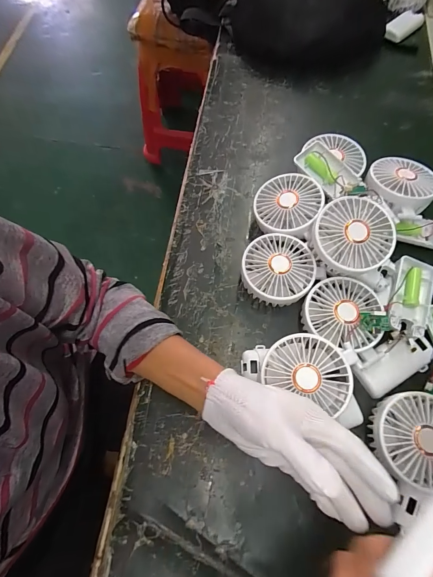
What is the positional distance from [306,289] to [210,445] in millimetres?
202

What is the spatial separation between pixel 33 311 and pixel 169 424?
18.6 cm

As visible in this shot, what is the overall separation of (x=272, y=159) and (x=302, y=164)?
85 mm

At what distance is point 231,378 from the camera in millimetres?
275

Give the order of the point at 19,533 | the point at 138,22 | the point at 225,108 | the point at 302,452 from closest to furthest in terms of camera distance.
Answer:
the point at 302,452 → the point at 19,533 → the point at 225,108 → the point at 138,22

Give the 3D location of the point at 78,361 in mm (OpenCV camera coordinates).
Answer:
(-198, 104, 444)

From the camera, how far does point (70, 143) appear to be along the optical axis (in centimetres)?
159.3

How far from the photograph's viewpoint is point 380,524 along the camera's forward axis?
241 mm

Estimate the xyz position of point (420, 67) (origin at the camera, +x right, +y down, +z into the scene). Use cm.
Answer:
(38.0, -41.0, 57.7)

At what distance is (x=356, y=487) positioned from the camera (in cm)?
25.3

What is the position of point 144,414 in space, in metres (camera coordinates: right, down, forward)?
(-0.080, 0.141, 0.348)

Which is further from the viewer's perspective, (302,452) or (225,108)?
(225,108)

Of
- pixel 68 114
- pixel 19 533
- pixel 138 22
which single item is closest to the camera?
pixel 19 533

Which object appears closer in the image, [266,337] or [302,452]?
[302,452]

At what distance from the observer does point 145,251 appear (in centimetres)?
124.3

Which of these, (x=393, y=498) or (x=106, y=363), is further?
(x=106, y=363)

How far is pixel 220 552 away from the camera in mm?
300

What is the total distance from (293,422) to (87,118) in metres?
1.92

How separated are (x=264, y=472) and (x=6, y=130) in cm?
192.5

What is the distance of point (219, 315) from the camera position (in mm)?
391

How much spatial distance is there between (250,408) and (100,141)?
171.3cm

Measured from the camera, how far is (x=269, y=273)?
37.0 centimetres

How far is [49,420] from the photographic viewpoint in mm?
304
